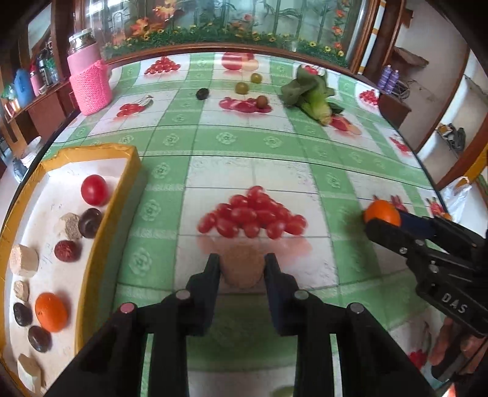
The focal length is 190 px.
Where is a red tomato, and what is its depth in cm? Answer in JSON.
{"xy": [226, 228], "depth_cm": 15.4}
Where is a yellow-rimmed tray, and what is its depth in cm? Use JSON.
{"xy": [94, 274], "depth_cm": 8.2}
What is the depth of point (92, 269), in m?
0.082
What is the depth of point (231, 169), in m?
0.189
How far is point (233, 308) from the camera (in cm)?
12.2
